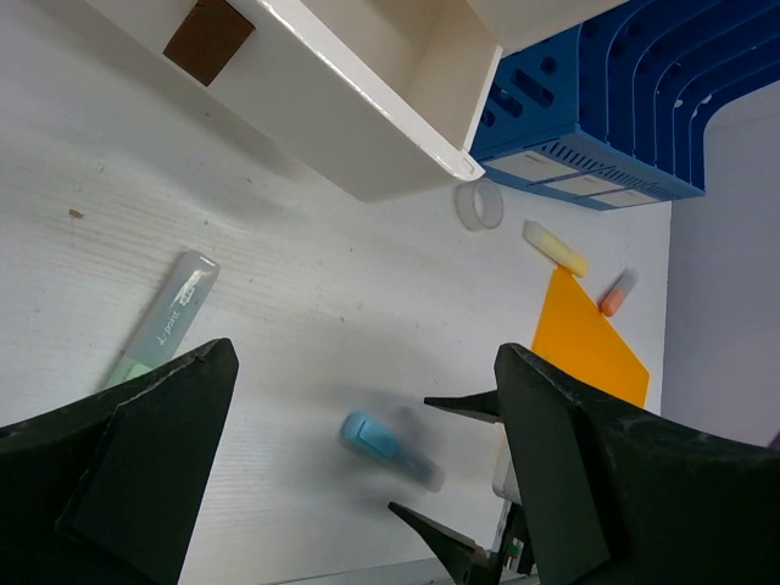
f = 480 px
Input: Counting items across the picture from one side, which side, right or left, should you count from for the yellow highlighter located at (538,234) to be counted before the green highlighter located at (152,346)?
Output: Right
Input: Taking error as where the robot ended minus where it should be, in image x increasing rightward: if it should be at the green highlighter located at (152,346) but ended at the yellow highlighter located at (538,234), is the error positive or negative?
Output: Positive
